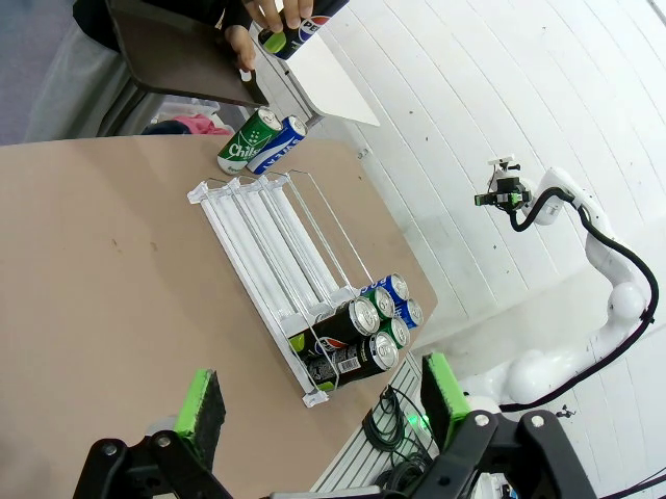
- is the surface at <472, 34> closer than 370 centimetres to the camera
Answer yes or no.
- Yes.
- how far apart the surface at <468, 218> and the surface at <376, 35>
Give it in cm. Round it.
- Approx. 120 centimetres.
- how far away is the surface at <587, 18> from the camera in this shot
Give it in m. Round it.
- Approx. 1.43 metres.
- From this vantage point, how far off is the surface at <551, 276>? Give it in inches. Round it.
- Approx. 71 inches.
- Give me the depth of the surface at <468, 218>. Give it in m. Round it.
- Approx. 1.96 metres.
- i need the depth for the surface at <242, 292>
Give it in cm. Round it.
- Approx. 56 centimetres.
